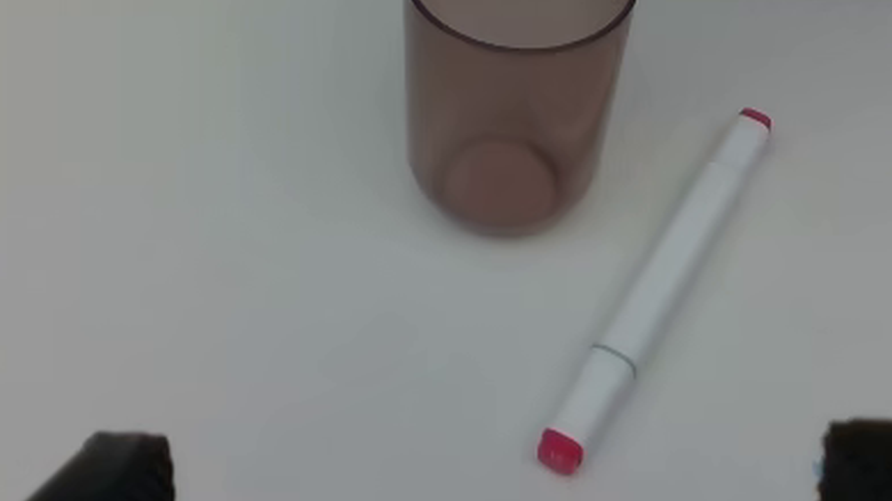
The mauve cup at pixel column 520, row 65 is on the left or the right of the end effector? right
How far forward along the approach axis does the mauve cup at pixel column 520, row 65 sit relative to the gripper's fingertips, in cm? 25.9 centimetres
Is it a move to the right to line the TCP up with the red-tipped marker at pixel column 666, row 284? yes
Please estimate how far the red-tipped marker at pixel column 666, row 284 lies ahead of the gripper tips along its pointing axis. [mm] 279 millimetres
